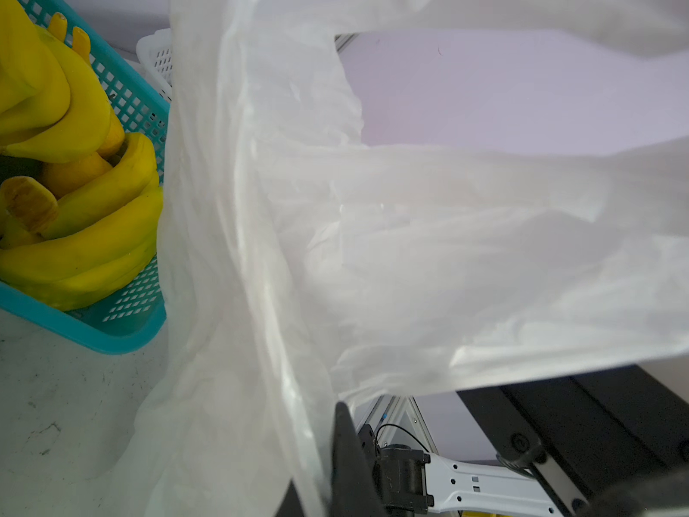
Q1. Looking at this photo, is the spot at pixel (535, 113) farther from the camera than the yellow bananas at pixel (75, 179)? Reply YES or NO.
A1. YES

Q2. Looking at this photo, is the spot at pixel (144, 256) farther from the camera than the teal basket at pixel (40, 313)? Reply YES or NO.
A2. YES

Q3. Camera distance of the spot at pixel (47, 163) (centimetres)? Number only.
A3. 25.9

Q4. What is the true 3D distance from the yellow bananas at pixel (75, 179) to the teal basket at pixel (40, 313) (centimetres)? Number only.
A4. 13.5

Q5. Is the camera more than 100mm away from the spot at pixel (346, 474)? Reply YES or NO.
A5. NO

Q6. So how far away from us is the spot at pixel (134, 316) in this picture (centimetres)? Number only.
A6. 26.9

